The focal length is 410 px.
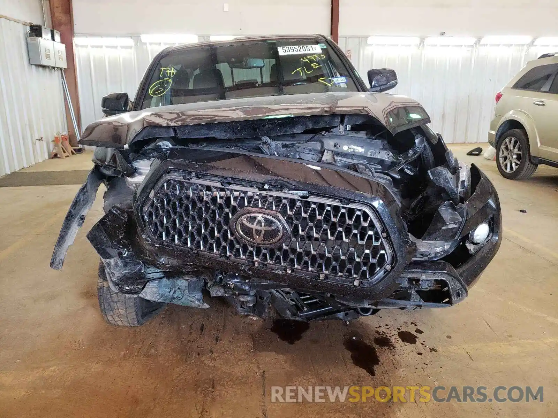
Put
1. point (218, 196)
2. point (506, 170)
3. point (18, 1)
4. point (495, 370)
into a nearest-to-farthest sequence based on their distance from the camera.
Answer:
point (218, 196) < point (495, 370) < point (506, 170) < point (18, 1)

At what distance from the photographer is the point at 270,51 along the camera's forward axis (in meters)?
3.02

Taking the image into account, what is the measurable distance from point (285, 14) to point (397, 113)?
800 cm

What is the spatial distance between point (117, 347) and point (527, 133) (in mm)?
5613

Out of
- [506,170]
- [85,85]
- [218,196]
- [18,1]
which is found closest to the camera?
[218,196]

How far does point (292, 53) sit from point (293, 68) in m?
0.14

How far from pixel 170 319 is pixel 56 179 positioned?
4.96 meters

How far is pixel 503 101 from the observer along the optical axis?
5867 mm

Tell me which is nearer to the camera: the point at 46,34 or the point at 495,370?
the point at 495,370

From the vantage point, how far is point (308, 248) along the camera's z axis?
1540 millimetres

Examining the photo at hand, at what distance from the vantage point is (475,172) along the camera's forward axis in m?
2.13

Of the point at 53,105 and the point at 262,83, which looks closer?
the point at 262,83

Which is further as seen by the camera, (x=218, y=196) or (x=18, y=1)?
(x=18, y=1)

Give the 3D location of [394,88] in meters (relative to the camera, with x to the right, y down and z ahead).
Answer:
(2.82, -2.93, 9.91)

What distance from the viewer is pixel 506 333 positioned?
2.28 m

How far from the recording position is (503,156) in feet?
19.8

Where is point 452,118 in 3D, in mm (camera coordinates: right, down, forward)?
(4200, -2204, 9867)

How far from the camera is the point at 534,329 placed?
2299 millimetres

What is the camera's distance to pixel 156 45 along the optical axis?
8.90 metres

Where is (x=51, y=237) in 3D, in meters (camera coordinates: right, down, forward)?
(-2.14, 0.27, 3.83)

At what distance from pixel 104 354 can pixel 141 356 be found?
0.20 m

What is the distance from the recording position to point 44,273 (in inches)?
122

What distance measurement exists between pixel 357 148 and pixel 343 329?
105 cm
